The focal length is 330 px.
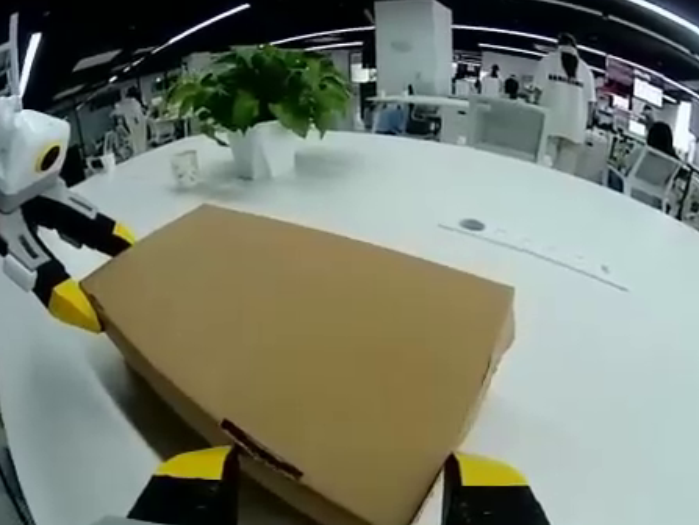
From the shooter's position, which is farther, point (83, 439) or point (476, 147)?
point (476, 147)

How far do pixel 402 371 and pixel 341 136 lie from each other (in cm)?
110.6

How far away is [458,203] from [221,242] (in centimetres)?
42.9

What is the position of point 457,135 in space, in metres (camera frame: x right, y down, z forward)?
(0.959, -1.153, 2.692)

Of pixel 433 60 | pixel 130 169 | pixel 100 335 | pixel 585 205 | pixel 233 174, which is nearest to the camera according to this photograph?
pixel 100 335

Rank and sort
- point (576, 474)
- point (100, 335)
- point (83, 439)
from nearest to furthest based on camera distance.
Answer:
point (576, 474) < point (83, 439) < point (100, 335)

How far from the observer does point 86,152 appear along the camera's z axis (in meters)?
4.34

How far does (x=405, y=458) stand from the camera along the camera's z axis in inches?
3.69

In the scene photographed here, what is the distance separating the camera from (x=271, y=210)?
0.53m

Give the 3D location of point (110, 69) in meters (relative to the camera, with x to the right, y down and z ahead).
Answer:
(-4.502, -3.950, 4.329)

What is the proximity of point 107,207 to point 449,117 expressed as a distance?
2910mm

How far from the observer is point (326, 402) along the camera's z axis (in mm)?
115

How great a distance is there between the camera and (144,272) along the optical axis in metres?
0.20

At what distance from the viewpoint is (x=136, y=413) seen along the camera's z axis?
205 millimetres

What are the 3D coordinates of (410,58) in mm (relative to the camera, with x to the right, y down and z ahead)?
(976, -3249, 4447)

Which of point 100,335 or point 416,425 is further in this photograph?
point 100,335

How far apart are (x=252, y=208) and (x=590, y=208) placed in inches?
26.78

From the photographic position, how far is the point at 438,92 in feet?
14.94

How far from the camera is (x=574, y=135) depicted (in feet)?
6.65

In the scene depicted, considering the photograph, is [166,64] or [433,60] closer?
[433,60]

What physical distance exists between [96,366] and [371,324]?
11.29 inches

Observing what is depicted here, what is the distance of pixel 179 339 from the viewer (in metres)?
0.15

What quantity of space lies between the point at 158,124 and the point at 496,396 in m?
5.88
